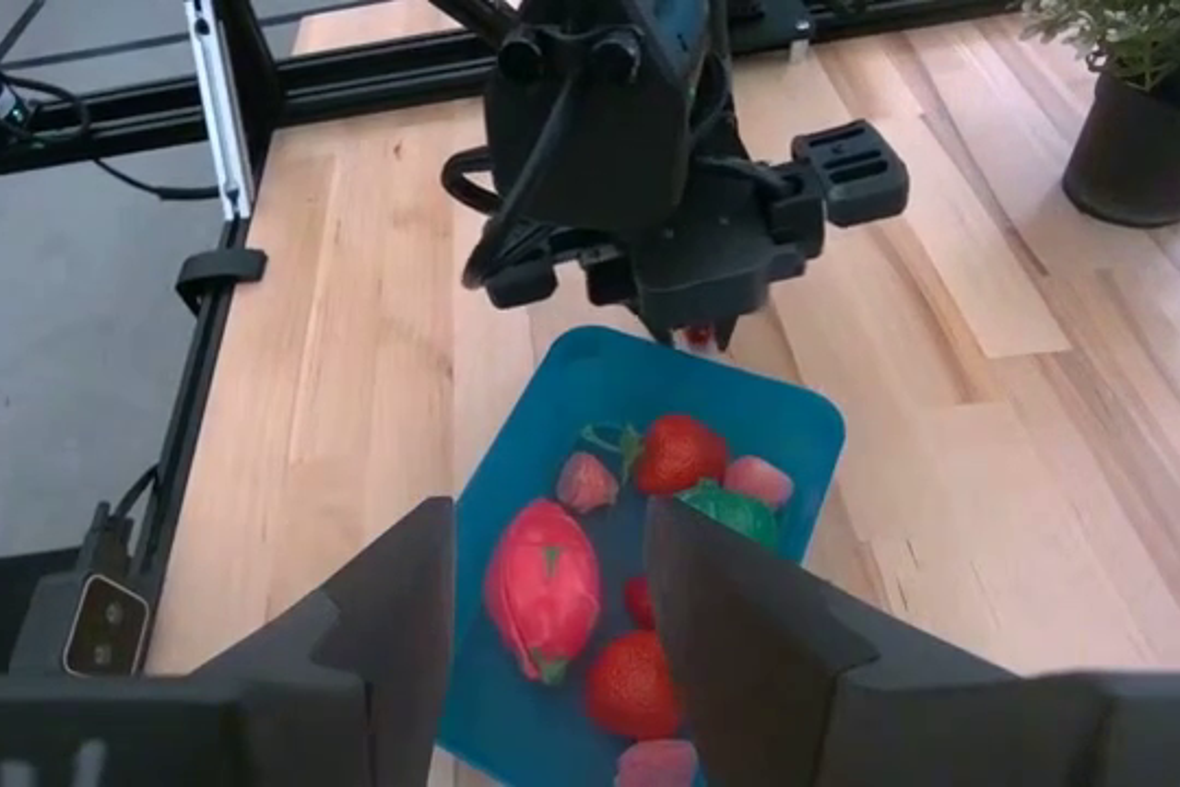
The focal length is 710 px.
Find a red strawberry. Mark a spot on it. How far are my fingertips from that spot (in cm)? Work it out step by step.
Where the fingertips would meet: at (564, 519), depth ≈ 10.9 cm
Red strawberry: at (545, 571), depth ≈ 28.3 cm
Ahead = object depth - fingertip depth = 28.3 - 10.9 = 17.4 cm
Right of the fingertips ≈ 0.9 cm
Down from the fingertips ≈ 5.1 cm
Distance = √(ahead² + right² + down²) = √(17.4² + 0.9² + 5.1²) = 18.2 cm
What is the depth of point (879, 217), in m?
0.292
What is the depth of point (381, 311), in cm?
44.3
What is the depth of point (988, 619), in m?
0.291
